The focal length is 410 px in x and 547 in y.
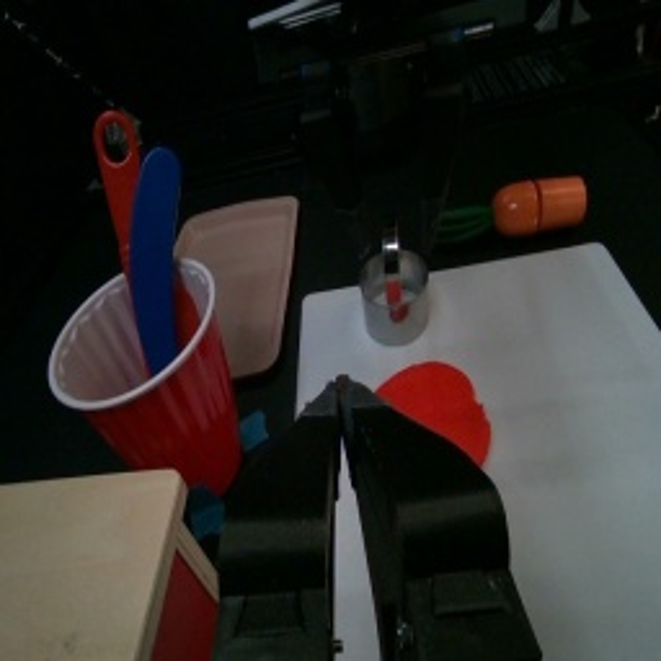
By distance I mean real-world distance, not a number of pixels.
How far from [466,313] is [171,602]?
10.73 inches

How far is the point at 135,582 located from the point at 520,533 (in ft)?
0.677

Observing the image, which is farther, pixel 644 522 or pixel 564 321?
pixel 564 321

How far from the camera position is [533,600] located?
8.56 inches

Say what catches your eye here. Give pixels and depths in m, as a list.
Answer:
- blue knife (156,246): 0.255 m
- orange toy (546,202): 0.361 m
- pink tray (246,272): 0.444 m
- red knife (114,169): 0.256 m

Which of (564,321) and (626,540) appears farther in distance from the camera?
(564,321)

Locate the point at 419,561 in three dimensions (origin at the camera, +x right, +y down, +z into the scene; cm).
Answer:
(1.5, 3.0, 7.1)

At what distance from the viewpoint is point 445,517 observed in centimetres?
7.2

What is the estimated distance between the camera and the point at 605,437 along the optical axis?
260 mm

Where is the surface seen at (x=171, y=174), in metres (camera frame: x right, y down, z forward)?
(-0.102, -0.076, 0.254)

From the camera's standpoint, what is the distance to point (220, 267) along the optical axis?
1.507 feet

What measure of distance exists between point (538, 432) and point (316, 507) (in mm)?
245

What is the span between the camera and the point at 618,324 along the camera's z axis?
0.309 metres

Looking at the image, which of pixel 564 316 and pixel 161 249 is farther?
pixel 564 316

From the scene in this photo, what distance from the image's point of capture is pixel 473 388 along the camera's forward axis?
301 mm

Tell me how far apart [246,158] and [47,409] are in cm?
34.8

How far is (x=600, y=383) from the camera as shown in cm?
28.3

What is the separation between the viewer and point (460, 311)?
0.349 m
